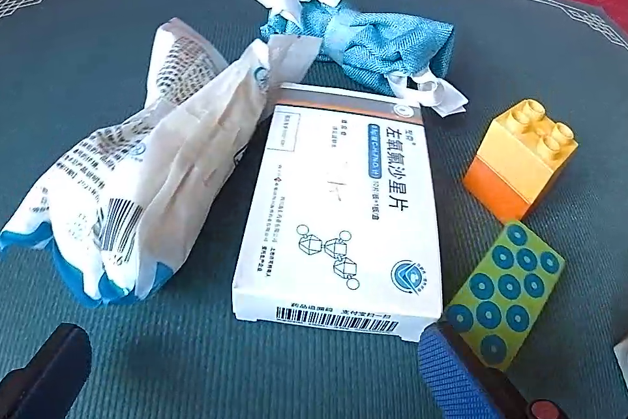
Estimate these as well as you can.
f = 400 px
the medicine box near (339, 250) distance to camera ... 12 cm
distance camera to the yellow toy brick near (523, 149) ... 12 cm
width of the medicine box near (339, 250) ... 6 cm
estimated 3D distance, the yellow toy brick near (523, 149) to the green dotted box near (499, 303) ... 6 cm
